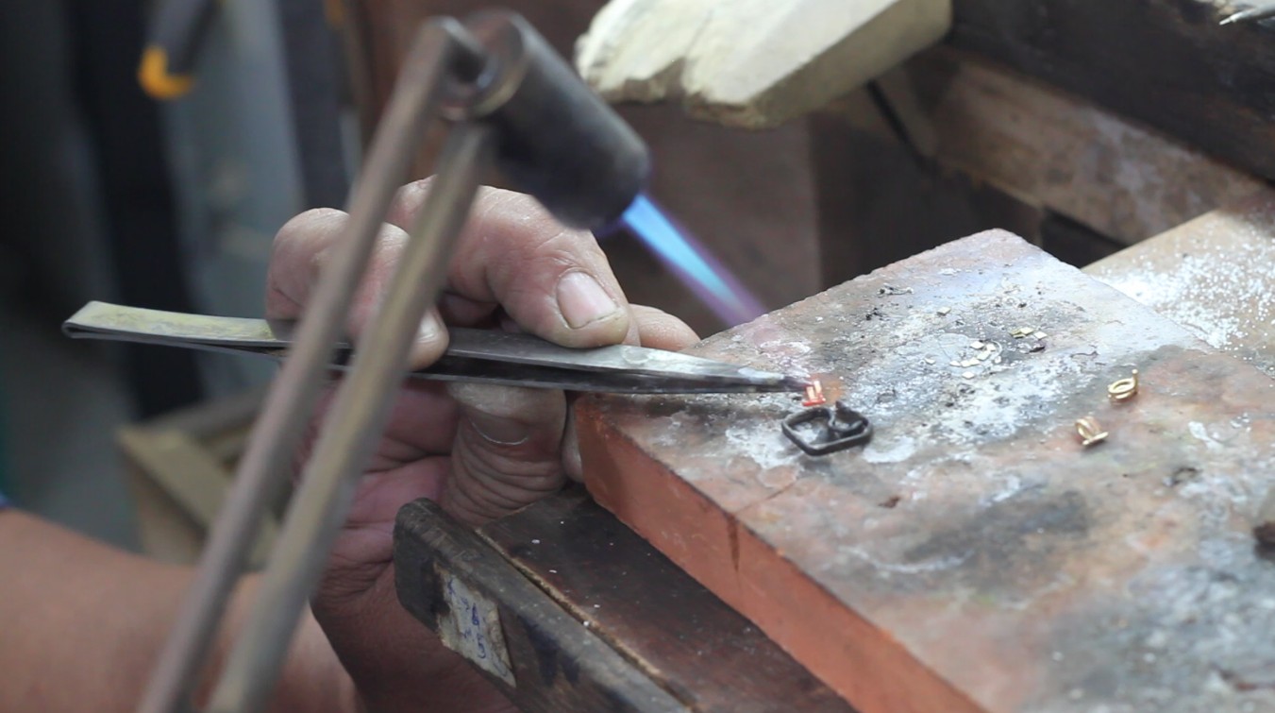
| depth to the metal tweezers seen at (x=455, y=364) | 40.8 cm |
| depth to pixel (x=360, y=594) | 49.2 cm |
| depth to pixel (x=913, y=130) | 58.7 cm |
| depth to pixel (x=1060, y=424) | 36.2 cm |
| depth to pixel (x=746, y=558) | 35.4 cm |
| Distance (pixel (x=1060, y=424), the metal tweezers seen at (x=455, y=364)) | 12.6 cm |
